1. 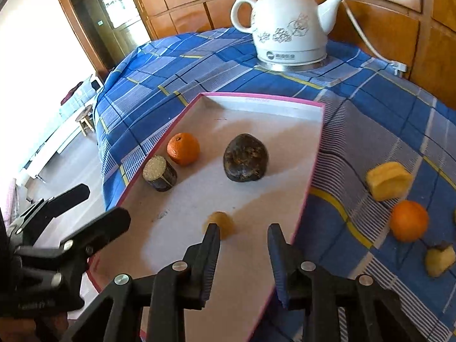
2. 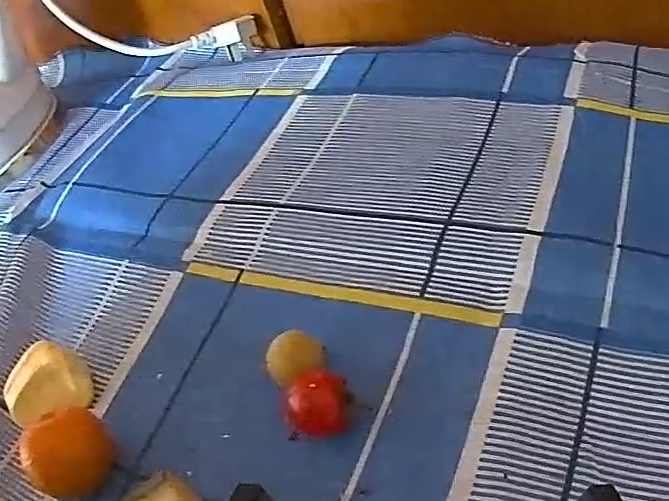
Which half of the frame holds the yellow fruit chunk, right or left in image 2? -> left
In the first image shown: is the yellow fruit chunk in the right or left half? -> right
